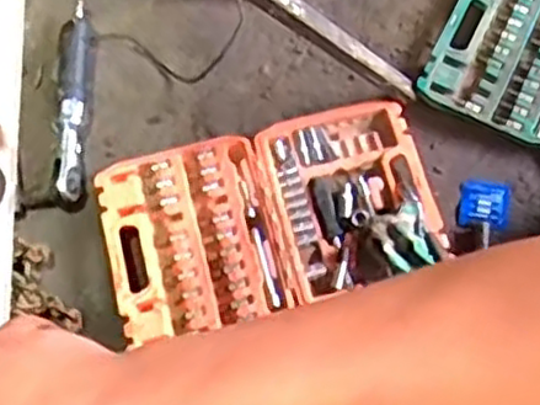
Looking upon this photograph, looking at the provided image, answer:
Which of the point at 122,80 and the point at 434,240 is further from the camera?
the point at 122,80

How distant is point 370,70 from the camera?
0.999m

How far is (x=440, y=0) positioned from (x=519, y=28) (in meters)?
0.115

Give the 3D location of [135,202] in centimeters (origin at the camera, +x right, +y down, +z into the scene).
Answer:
(-16.0, -0.1, 105.0)

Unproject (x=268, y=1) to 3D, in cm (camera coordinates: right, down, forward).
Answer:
(-0.1, -20.4, 85.4)

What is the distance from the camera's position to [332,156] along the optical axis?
1.061 meters

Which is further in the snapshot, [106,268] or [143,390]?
[106,268]

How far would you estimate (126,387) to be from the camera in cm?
36.9

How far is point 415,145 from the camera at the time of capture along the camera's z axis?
1.068 m

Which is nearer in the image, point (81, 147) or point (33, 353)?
point (33, 353)

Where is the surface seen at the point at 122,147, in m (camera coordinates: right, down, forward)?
(-0.185, -0.071, 1.100)

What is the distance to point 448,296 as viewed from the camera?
1.208ft

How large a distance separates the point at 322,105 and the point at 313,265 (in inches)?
9.40

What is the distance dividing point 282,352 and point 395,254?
2.056 feet

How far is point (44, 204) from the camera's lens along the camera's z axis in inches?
42.24

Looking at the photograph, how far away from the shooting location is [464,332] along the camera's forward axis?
1.184 ft

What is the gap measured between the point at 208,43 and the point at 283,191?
0.801 ft

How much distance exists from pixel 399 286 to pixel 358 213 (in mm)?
639

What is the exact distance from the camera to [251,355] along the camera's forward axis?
1.191 feet

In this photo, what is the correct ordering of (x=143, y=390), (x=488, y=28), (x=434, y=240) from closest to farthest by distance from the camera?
1. (x=143, y=390)
2. (x=434, y=240)
3. (x=488, y=28)

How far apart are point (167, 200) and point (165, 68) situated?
20.6 centimetres

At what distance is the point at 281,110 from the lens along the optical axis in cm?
113.3

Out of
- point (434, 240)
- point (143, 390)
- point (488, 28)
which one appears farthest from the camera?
point (488, 28)
